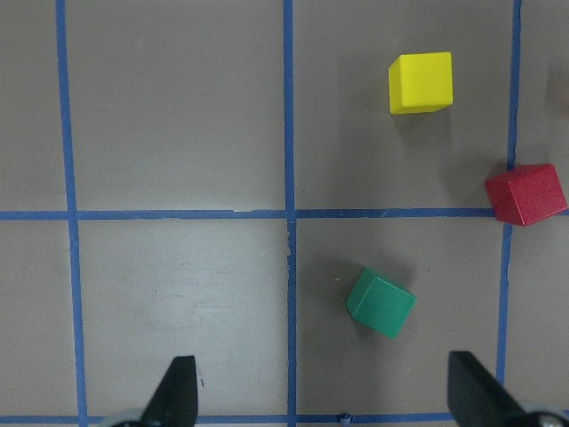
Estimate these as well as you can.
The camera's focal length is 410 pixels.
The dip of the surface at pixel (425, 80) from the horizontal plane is 1°.
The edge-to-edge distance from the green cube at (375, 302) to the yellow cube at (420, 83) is 16.1 cm.
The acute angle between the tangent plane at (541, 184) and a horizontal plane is 1°.
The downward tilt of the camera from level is 85°.
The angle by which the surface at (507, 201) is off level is 88°.
